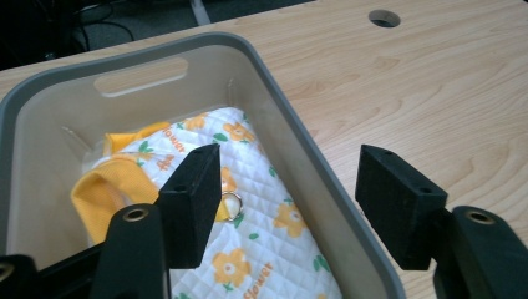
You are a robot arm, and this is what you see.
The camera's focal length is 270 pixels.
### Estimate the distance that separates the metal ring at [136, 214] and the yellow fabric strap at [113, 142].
Measured point to point, the metal ring at [136, 214] and the yellow fabric strap at [113, 142] are 7.8 inches apart.

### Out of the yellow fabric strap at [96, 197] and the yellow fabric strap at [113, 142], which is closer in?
Measured from the camera, the closer of the yellow fabric strap at [96, 197] and the yellow fabric strap at [113, 142] is the yellow fabric strap at [96, 197].

